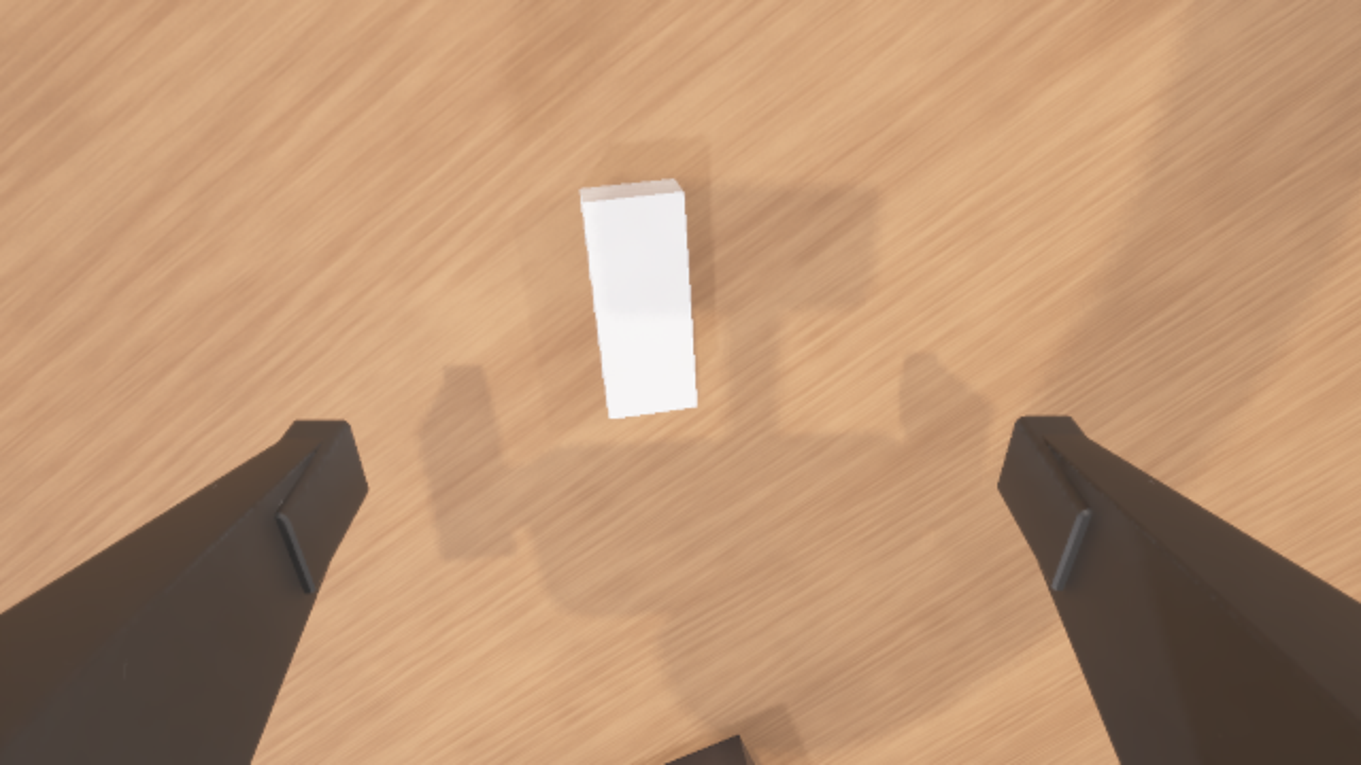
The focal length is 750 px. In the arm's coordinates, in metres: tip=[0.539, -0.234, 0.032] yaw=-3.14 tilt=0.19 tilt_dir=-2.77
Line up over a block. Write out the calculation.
Block: pixel (641, 294)
Spot straight below the gripper: (637, 315)
Gap right in the picture ≈ 0.001 m
Gap up in the picture ≈ 0.005 m
Picture right, in the arm's axes = (cos(yaw), sin(yaw)) = (cos(-3.14), sin(-3.14)) = (-1.000, -0.002)
Picture up, in the arm's axes = (-sin(yaw), cos(yaw)) = (0.002, -1.000)
Move = gap right × picture right + gap up × picture up = 0.001 × (-1.000, -0.002) + 0.005 × (0.002, -1.000) = (-0.001, -0.005) m
New position = tip + move = (0.539, -0.234) + (-0.001, -0.005) = (0.538, -0.239) m
Distance to move = √((-0.001)² + (-0.005)²) = 0.005 m
Lined up already (within 0.02 m)? 0.005 < 0.02, so yes
